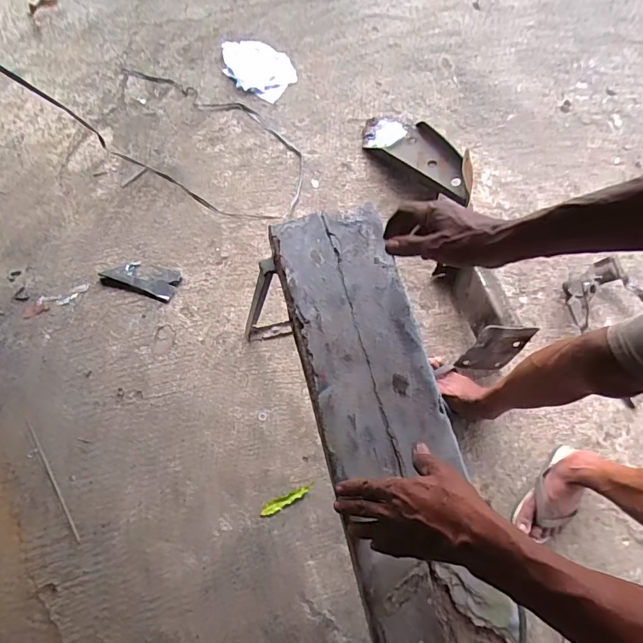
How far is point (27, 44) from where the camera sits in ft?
4.266

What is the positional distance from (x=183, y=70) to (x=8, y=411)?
3.294 feet

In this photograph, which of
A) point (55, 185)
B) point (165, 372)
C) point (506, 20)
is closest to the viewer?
point (165, 372)

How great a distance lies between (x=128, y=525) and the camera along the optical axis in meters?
0.925

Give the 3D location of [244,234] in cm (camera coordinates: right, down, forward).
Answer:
(-19.4, -21.7, 115.2)

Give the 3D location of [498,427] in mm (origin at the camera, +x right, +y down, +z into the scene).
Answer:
(403, 241, 1055)

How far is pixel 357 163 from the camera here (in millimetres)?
1233

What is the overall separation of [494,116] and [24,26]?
1.395m

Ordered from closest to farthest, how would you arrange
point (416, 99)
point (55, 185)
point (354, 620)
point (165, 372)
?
point (354, 620), point (165, 372), point (55, 185), point (416, 99)

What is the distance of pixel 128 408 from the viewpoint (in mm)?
997

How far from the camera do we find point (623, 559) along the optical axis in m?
1.020

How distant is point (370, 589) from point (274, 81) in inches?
50.38

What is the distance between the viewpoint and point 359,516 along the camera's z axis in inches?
19.87

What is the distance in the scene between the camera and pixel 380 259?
25.49 inches

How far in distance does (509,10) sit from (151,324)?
158.2cm

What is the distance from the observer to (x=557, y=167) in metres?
1.384

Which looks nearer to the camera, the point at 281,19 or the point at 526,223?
the point at 526,223

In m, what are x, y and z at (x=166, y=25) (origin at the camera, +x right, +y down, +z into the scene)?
(-0.457, -0.872, 1.359)

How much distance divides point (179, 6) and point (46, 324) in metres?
1.028

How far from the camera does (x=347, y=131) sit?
4.184 ft

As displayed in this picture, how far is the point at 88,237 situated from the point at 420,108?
0.989 m

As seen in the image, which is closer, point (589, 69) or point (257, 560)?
point (257, 560)
